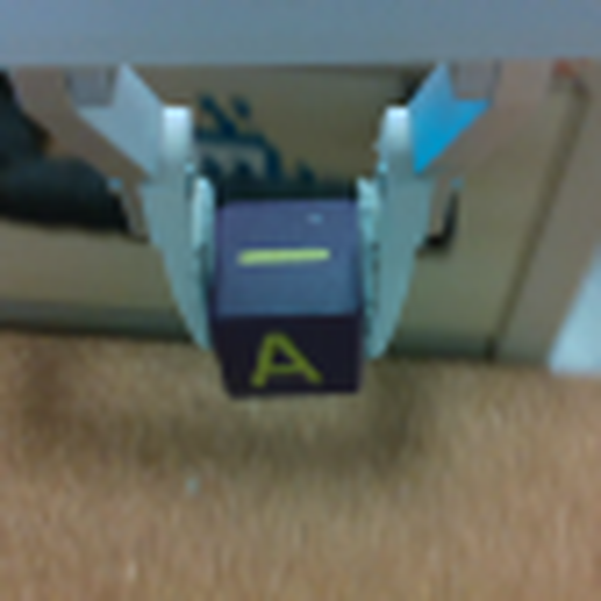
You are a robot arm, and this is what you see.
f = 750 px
estimated depth of point (25, 232): 41 cm
point (475, 533) distance to camera: 40 cm
estimated depth of point (482, 475): 42 cm
deeper object, point (118, 518) vs point (32, 304): point (32, 304)
depth reading for point (60, 482): 40 cm
point (17, 139) range from camera: 33 cm
